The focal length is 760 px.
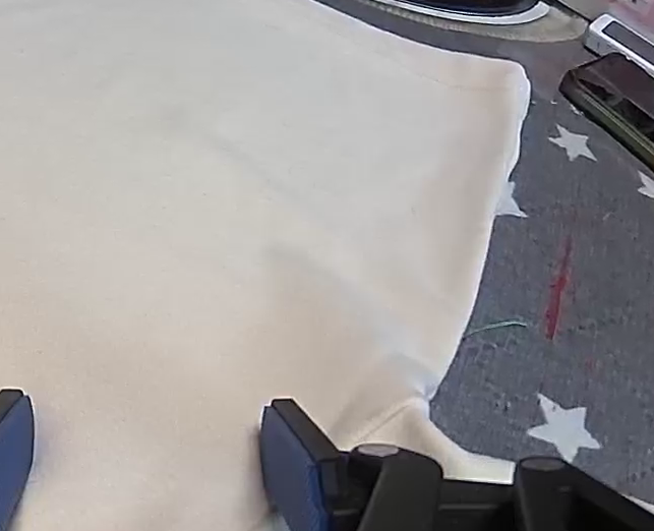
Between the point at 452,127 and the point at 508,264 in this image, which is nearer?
the point at 508,264

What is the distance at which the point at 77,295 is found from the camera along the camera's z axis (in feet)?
0.60

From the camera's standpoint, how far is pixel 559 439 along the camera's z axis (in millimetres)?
209

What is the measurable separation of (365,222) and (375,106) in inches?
2.68

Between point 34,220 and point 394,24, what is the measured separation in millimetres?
225

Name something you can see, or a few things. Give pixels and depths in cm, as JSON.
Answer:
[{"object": "cream shirt", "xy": [65, 160], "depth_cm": 21.6}]

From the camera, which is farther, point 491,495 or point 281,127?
point 281,127

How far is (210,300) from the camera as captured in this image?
0.647 feet

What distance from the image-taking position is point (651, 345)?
251 millimetres

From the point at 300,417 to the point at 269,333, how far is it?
0.07m

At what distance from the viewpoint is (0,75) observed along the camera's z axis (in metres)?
0.24

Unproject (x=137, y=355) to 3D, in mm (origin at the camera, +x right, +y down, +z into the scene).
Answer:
(-45, 22, 177)

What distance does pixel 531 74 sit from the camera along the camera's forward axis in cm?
36.4

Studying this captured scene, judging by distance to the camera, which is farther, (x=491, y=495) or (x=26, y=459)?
(x=26, y=459)

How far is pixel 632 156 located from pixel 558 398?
16.7 cm

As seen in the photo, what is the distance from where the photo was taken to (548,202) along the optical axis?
0.945 feet

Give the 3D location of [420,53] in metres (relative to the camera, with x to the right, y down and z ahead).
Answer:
(0.043, -0.091, 0.320)

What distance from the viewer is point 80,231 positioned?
0.654ft
